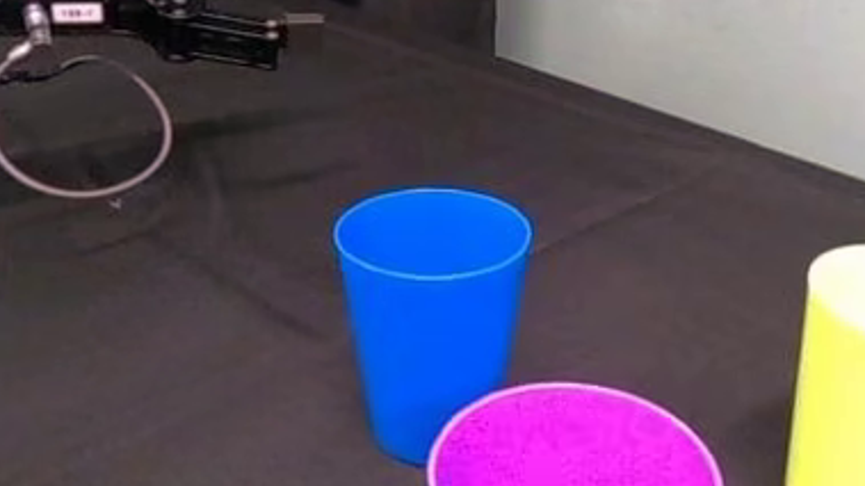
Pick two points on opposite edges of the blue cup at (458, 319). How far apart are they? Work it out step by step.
Real span: about 5.6 cm
Edge pixels: (352, 338), (519, 309)
Span in pixels = sqrt((519 - 352)^2 + (338 - 309)^2) = 169 px
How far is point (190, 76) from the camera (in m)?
0.675
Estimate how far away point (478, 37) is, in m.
0.945
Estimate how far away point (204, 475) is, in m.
0.307
